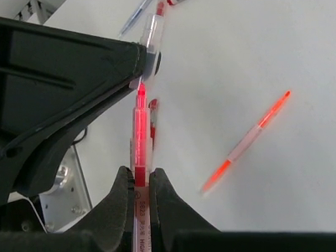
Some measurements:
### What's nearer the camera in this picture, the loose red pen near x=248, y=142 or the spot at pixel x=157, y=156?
The loose red pen near x=248, y=142.

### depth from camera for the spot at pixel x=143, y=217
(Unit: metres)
~0.119 metres.

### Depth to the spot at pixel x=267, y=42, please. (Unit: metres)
~0.363 metres.

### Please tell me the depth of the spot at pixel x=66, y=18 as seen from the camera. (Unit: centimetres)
~56.4 centimetres.

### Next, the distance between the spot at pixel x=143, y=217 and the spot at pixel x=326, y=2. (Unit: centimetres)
~31.8 centimetres.

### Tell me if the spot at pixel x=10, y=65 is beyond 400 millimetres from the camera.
Nope.

